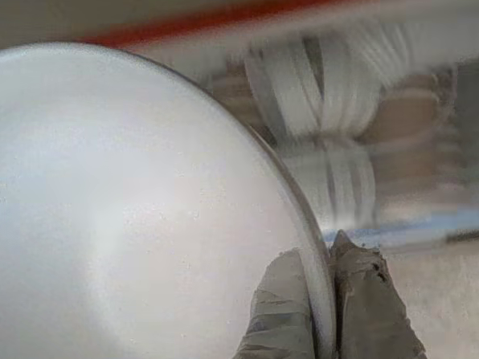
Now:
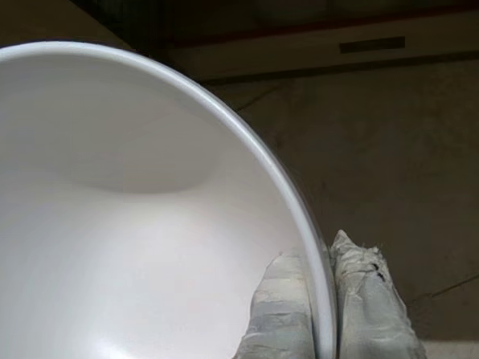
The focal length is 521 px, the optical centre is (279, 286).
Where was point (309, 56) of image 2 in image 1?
hidden
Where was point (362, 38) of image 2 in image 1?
hidden
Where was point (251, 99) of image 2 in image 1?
hidden
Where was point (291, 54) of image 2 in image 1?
hidden
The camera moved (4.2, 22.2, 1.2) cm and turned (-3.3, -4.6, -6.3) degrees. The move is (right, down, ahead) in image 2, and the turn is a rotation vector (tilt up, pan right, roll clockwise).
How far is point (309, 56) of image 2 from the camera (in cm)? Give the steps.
In image 1: hidden, so can't triangulate
Depth by eye ≈ 59.9 cm
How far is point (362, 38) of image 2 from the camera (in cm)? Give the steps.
In image 1: hidden, so can't triangulate
Depth by eye ≈ 56.1 cm
